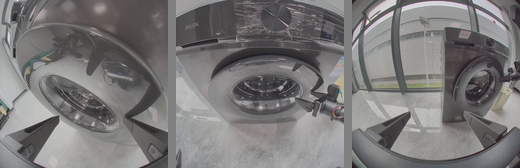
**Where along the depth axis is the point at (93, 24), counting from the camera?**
It's 2.0 inches away.

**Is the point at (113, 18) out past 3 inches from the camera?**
no

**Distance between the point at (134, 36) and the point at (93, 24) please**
About 1.4 inches apart.

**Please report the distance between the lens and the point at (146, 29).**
Looks like 1.3 inches.

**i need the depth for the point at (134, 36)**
It's roughly 1.6 inches from the lens.

